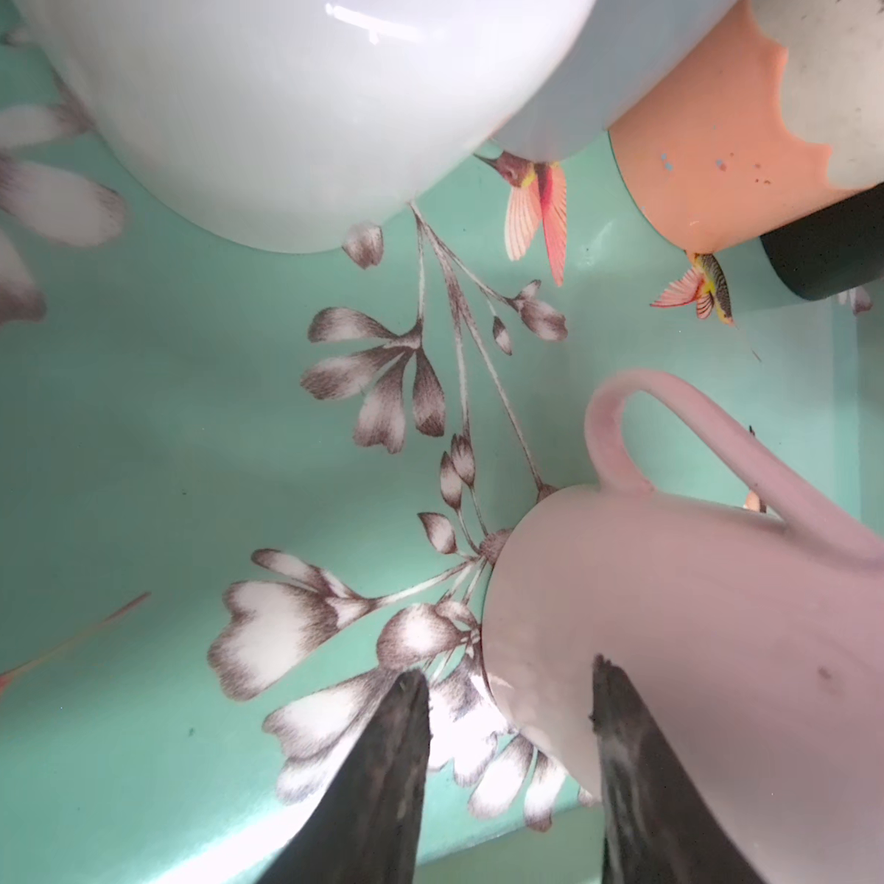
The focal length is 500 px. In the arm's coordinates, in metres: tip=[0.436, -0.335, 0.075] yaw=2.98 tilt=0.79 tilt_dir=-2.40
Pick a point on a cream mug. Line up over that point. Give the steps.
Cream mug: at (825, 683)
Going straight down, the gripper lands at: (404, 633)
Error right in the picture ~ 0.044 m
Error up in the picture ~ 0.006 m (as if seen from straight overhead; perspective puts the point's pixel below the landing spot)
Picture right, in the arm's axes = (cos(yaw), sin(yaw)) = (cos(2.98), sin(2.98)) = (-0.987, 0.161)
Picture up, in the arm's axes = (-sin(yaw), cos(yaw)) = (-0.161, -0.987)
Move = error right * picture right + error up * picture up = 0.044 * (-0.987, 0.161) + 0.006 * (-0.161, -0.987) = (-0.044, 0.001) m
New position = tip + move = (0.436, -0.335) + (-0.044, 0.001) = (0.392, -0.334) m
Distance to move = sqrt((-0.044)**2 + 0.001**2) = 0.044 m
Already lined up (within 0.02 m)? 0.044 >= 0.02, so no
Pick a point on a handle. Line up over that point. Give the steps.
Handle: at (820, 523)
Going straight down, the gripper lands at: (404, 633)
Error right in the picture ~ 0.059 m
Error up in the picture ~ 0.032 m
Picture right, in the arm's axes = (cos(yaw), sin(yaw)) = (cos(2.98), sin(2.98)) = (-0.987, 0.161)
Picture up, in the arm's axes = (-sin(yaw), cos(yaw)) = (-0.161, -0.987)
Move = error right * picture right + error up * picture up = 0.059 * (-0.987, 0.161) + 0.032 * (-0.161, -0.987) = (-0.063, -0.022) m
New position = tip + move = (0.436, -0.335) + (-0.063, -0.022) = (0.373, -0.357) m
Distance to move = sqrt((-0.063)**2 + (-0.022)**2) = 0.067 m
Already lined up (within 0.02 m)? 0.067 >= 0.02, so no
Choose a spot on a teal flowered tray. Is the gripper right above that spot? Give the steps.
Teal flowered tray: at (108, 407)
Going straight down, the gripper lands at: (404, 633)
Error right in the picture ~ -0.071 m
Error up in the picture ~ 0.055 m
Picture right, in the arm's axes = (cos(yaw), sin(yaw)) = (cos(2.98), sin(2.98)) = (-0.987, 0.161)
Picture up, in the arm's axes = (-sin(yaw), cos(yaw)) = (-0.161, -0.987)
Move = error right * picture right + error up * picture up = -0.071 * (-0.987, 0.161) + 0.055 * (-0.161, -0.987) = (0.061, -0.066) m
New position = tip + move = (0.436, -0.335) + (0.061, -0.066) = (0.497, -0.401) m
Distance to move = sqrt(0.061**2 + (-0.066)**2) = 0.090 m
Lined up (within 0.02 m)? 0.090 >= 0.02, so no
